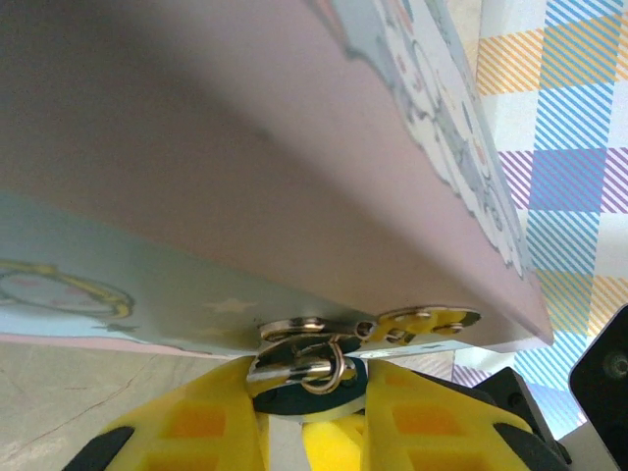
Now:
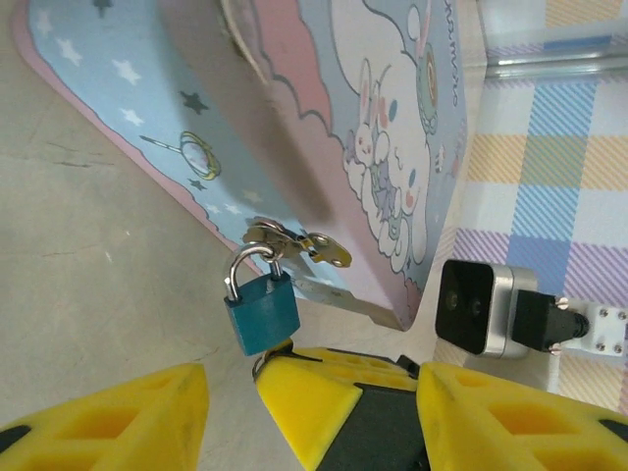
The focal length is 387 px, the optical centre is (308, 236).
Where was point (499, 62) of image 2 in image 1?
out of view
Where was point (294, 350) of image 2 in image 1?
moved
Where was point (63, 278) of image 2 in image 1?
out of view
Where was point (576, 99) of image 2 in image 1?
out of view
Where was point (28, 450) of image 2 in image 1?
on the gripper
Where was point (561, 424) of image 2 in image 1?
on the gripper
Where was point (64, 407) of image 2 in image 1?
on the gripper
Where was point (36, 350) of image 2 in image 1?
out of view
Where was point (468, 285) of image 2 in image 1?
moved
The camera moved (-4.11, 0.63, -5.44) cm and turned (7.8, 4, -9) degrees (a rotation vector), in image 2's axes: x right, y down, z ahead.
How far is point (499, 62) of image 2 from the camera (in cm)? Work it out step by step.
In image 1: out of view, so can't triangulate
Depth: about 67.3 cm
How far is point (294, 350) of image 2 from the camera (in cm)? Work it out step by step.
In image 1: it moved, so can't triangulate
Depth: about 16.6 cm
